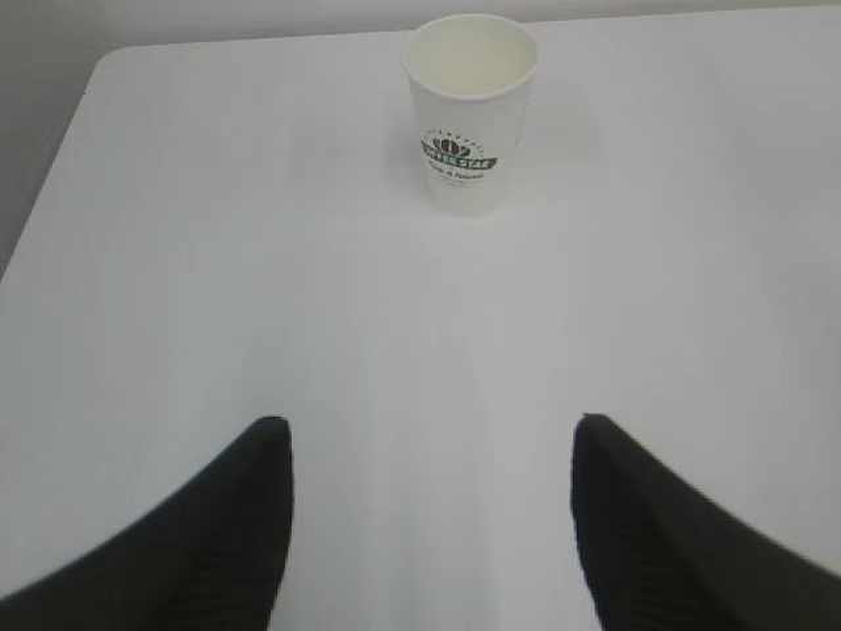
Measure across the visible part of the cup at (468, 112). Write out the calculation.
Real span ≈ 7.1 cm
Endpoints: (412, 99), (521, 125)
Apparent span = √((521 - 412)² + (125 - 99)²) = 112 px
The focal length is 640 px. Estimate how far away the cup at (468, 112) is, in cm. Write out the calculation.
Distance from the camera = focal length · real span / apparent span = 640 · 7.1 / 112 = 40.6 cm
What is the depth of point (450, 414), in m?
0.380
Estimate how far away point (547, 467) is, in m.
0.359
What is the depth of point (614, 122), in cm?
53.2
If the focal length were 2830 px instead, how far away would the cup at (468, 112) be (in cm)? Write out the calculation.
Distance from the camera = focal length · real span / apparent span = 2830 · 7.1 / 112 = 179.4 cm
